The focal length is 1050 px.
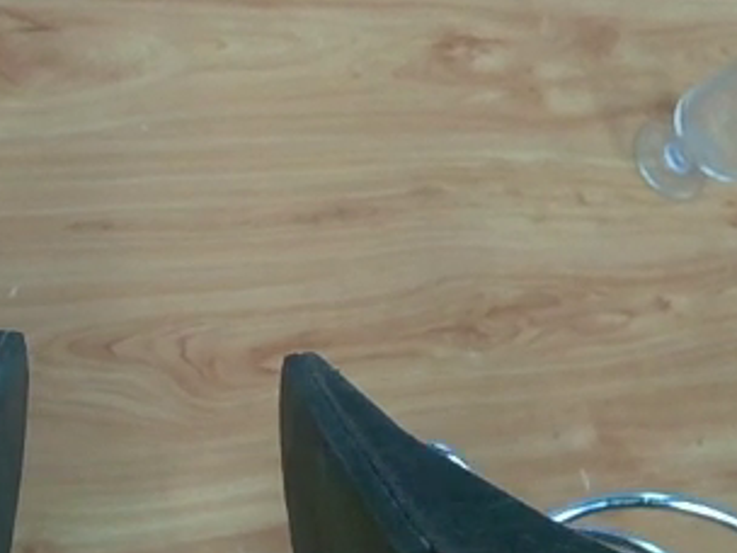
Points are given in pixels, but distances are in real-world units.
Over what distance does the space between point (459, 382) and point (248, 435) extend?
136 millimetres

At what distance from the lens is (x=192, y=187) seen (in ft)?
1.92

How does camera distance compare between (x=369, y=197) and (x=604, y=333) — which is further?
(x=604, y=333)

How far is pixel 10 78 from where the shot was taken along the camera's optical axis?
0.55 meters

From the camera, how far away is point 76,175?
55.2cm

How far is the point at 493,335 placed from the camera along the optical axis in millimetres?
647

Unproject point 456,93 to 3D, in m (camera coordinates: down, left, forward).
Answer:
(-0.119, -0.053, 0.696)

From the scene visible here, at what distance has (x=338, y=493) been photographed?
3.95 inches

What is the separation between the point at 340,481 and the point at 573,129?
0.66m

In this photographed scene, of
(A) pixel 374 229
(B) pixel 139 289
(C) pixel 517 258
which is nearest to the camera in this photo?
(B) pixel 139 289

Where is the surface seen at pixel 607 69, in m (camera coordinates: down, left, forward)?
(-0.145, -0.160, 0.766)

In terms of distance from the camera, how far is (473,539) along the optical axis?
3.30 inches

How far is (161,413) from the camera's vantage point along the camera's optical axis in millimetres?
534

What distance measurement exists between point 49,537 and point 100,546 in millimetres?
25

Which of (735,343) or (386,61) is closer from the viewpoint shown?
(386,61)

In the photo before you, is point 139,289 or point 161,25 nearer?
point 139,289

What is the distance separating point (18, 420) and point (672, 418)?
60.6cm

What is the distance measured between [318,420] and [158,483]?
43.0 centimetres

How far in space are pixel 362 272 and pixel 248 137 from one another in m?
0.10

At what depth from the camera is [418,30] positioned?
699 mm

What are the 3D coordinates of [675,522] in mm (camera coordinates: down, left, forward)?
(143, -174, 664)

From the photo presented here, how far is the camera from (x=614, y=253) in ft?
2.34

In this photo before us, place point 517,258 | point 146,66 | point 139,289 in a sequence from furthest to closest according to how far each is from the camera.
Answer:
point 517,258 → point 146,66 → point 139,289
